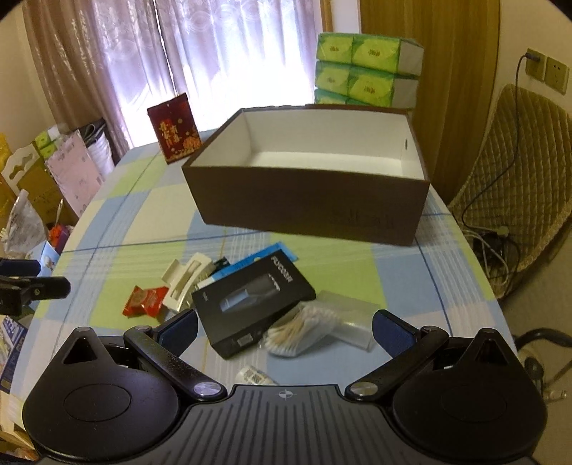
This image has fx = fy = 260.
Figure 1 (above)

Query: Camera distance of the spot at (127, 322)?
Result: 31.5 centimetres from the camera.
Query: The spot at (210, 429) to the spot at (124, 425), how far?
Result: Straight line: 1.9 centimetres.
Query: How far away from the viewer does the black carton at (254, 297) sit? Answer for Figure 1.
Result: Around 27.7 centimetres.
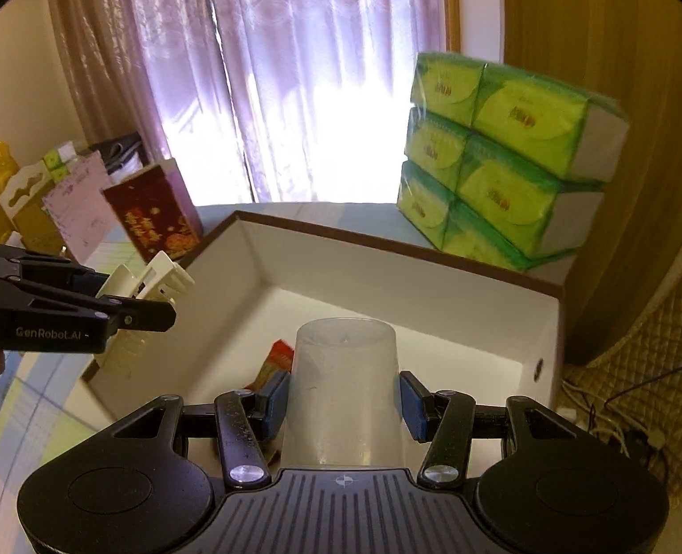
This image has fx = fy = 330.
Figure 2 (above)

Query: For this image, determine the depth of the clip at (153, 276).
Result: Roughly 17.9 centimetres.
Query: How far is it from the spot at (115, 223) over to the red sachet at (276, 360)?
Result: About 116.2 centimetres.
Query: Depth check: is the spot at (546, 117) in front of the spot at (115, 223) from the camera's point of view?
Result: yes
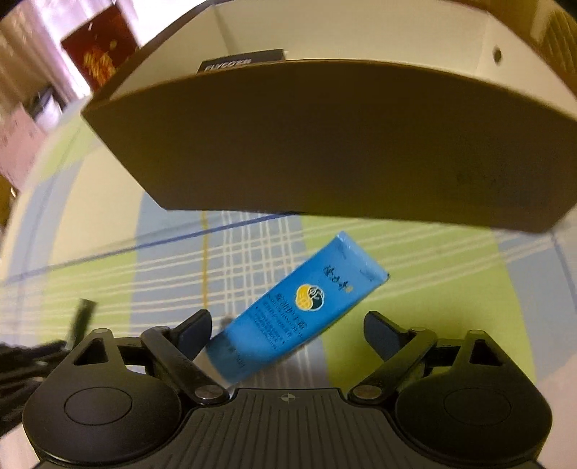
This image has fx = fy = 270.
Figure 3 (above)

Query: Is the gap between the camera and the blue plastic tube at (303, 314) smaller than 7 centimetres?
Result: no
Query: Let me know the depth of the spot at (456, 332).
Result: Estimated at 13.7 centimetres.
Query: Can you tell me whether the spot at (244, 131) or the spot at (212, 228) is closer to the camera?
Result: The spot at (244, 131) is nearer the lens.
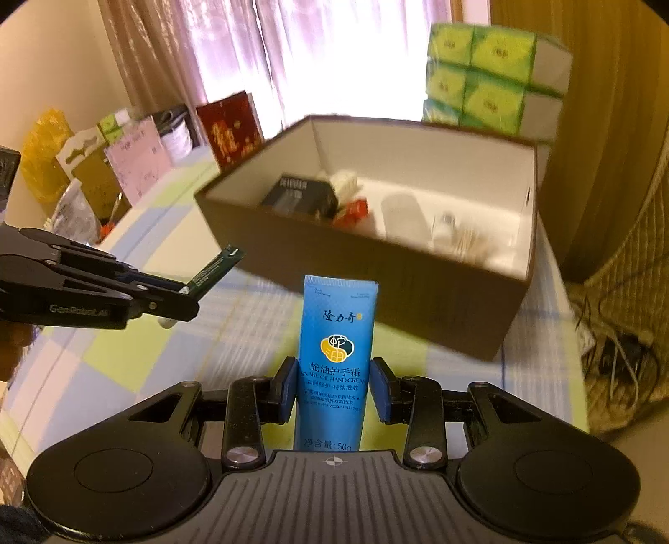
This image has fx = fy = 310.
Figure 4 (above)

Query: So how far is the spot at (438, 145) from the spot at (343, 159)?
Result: Roughly 15.4 centimetres in a straight line.
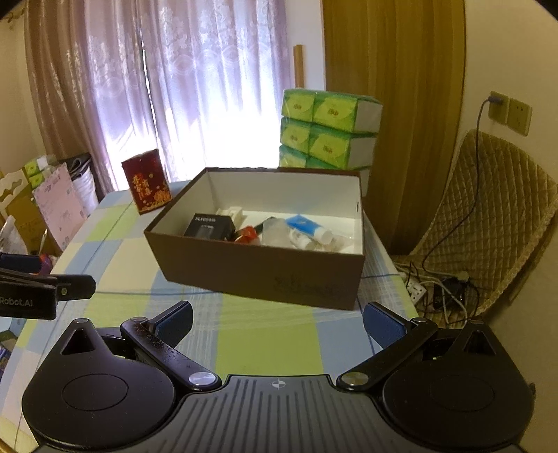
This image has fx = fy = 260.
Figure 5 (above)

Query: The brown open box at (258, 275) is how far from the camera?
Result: The depth is 36.3 centimetres.
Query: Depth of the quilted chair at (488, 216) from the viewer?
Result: The depth is 55.2 centimetres.
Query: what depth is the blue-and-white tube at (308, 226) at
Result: 48.4 centimetres or so.
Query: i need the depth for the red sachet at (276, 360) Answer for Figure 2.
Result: It's about 29.7 centimetres away.
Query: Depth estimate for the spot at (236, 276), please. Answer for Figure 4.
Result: Maybe 37.5 centimetres.
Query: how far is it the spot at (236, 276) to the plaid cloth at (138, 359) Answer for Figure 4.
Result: 16.2 centimetres or so.
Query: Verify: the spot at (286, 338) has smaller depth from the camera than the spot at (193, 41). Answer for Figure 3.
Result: yes
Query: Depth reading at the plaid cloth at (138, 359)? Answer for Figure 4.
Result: 31.2 centimetres from the camera.
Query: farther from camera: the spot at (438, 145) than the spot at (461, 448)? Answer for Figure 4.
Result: yes
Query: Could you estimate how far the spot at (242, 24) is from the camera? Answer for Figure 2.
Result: Roughly 88.3 centimetres from the viewpoint.
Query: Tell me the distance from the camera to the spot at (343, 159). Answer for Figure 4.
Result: Somewhere near 45.2 centimetres.
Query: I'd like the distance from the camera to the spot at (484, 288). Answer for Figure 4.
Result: It's about 19.2 centimetres away.
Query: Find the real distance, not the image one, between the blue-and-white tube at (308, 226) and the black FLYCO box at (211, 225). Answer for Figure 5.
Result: roughly 17.7 centimetres
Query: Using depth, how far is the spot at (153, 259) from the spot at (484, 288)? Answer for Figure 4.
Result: Somewhere around 45.3 centimetres.
